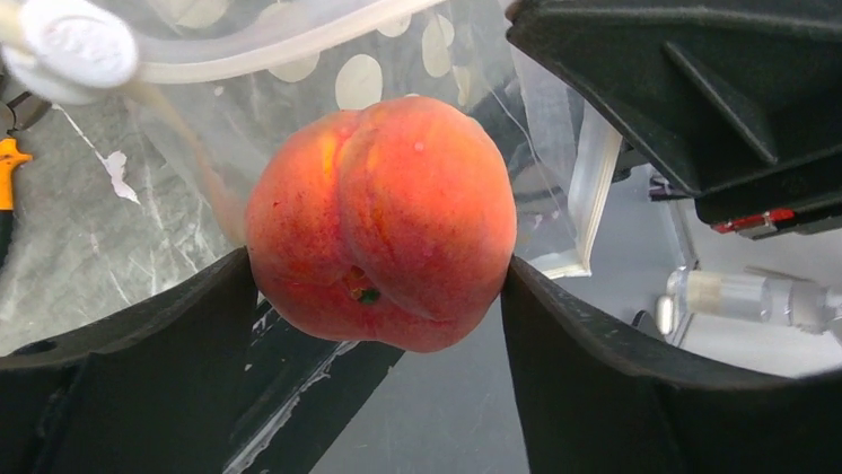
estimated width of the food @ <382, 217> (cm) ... 6.8
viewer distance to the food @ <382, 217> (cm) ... 11.1
